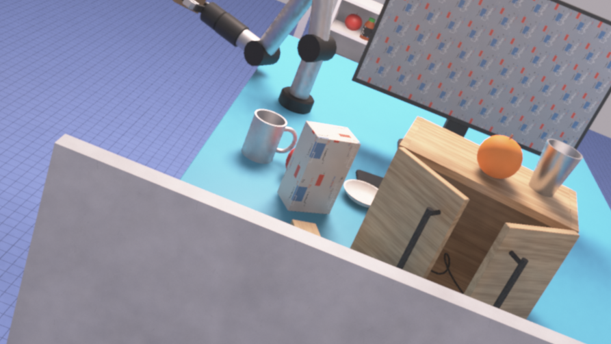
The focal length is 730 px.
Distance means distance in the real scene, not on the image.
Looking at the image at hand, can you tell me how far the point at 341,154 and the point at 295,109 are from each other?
478 mm

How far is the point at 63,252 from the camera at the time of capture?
2.088ft

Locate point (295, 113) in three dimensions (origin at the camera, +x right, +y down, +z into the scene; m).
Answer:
(-0.024, -0.146, 1.826)

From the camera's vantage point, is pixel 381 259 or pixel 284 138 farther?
pixel 284 138

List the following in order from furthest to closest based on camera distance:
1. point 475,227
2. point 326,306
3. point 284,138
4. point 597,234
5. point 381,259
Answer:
point 597,234, point 284,138, point 475,227, point 381,259, point 326,306

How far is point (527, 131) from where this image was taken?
1786mm

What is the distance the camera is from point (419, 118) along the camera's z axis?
4.521ft

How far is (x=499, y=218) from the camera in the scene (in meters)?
1.403

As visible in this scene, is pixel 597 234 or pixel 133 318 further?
pixel 597 234

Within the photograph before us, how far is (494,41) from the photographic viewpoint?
1.703 metres

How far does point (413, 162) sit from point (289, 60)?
40.95 inches

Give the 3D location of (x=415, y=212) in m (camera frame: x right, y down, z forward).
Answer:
(0.180, 0.067, 1.194)

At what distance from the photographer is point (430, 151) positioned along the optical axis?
4.103ft

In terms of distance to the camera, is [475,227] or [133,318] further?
[475,227]

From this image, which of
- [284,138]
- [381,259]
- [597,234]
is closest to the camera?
[381,259]

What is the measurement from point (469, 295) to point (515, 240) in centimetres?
11.6

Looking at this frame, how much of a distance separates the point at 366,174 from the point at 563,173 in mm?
506

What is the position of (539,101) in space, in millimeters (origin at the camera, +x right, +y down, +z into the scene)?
(560, -170, 1751)

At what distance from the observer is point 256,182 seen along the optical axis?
4.737 feet

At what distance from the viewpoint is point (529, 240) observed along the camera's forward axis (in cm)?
113.1

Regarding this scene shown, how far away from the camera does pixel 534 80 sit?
5.679ft

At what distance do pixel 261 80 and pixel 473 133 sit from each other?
69.1 cm

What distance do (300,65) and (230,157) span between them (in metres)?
0.411
